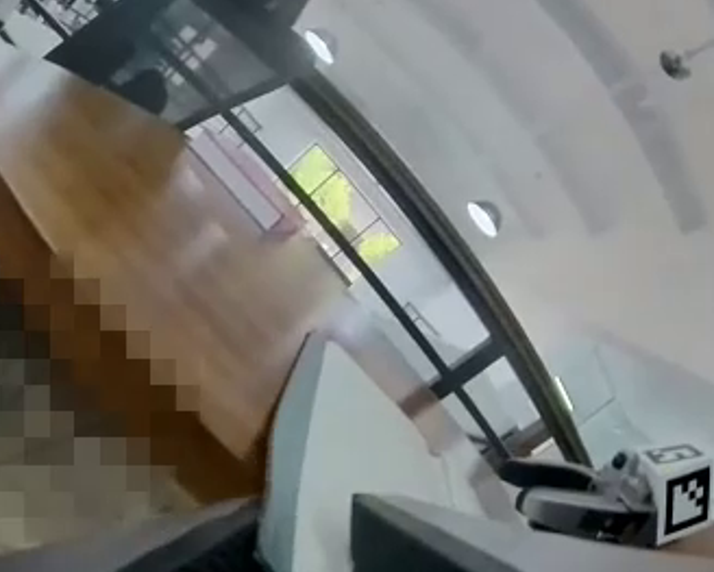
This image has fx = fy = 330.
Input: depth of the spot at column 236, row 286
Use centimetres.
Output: 19.3 cm
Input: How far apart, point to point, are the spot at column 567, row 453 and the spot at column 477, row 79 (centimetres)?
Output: 452.5 cm
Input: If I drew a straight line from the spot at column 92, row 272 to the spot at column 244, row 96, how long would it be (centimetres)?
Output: 58.7 cm
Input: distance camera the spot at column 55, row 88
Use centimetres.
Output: 15.4 cm
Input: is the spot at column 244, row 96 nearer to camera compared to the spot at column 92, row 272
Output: no
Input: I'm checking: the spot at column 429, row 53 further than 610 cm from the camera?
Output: no
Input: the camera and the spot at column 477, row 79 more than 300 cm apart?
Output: yes
